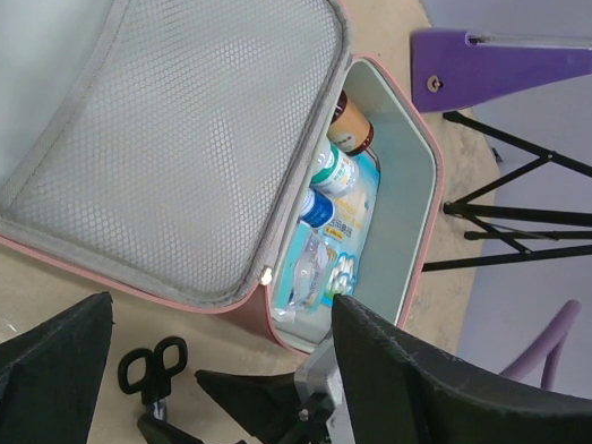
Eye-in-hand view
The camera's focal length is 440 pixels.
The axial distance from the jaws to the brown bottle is 26.8 centimetres.
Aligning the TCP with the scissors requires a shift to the left.
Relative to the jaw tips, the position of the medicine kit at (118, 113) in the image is higher.
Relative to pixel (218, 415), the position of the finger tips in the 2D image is higher.
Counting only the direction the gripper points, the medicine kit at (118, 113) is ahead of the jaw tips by 13.5 centimetres.
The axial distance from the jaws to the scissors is 5.9 centimetres.
